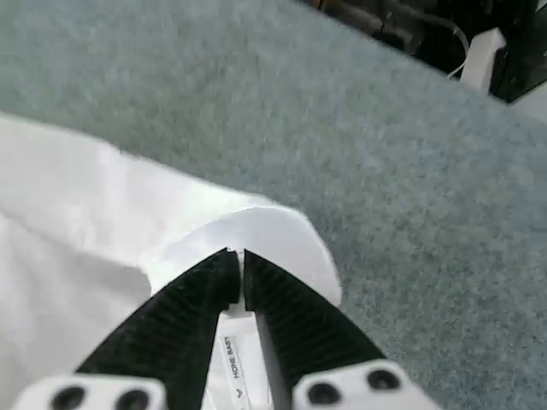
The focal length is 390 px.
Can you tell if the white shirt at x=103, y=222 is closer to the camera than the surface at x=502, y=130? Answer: Yes
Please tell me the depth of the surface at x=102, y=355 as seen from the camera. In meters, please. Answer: 0.085
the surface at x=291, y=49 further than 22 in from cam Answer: No
